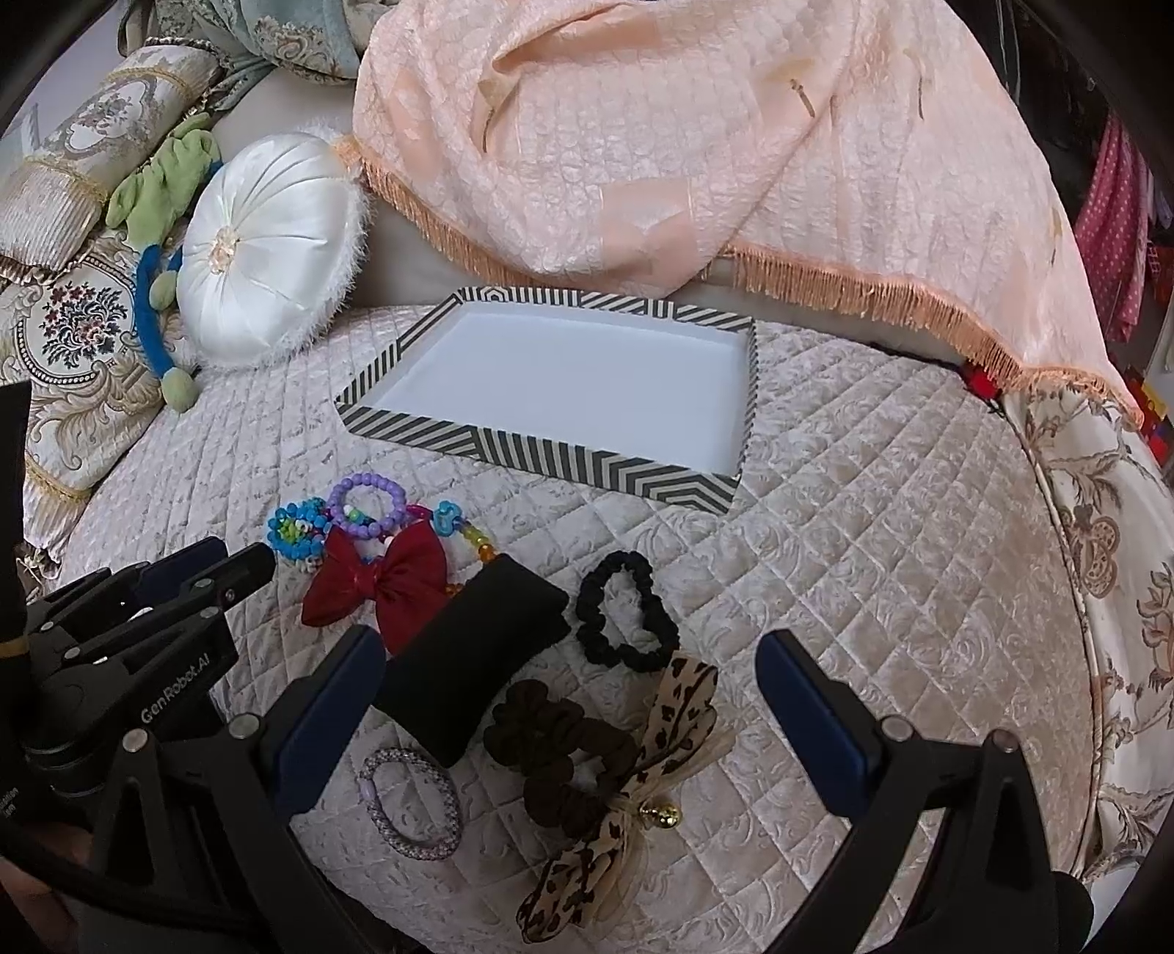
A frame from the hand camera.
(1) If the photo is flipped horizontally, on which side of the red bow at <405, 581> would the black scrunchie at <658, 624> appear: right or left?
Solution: left
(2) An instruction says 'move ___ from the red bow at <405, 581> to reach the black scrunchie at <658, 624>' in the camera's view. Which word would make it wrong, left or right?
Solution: left
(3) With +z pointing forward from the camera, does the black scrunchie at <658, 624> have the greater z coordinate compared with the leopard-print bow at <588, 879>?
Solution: yes
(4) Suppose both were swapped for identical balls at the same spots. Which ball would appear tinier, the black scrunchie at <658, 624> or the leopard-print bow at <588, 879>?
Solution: the black scrunchie
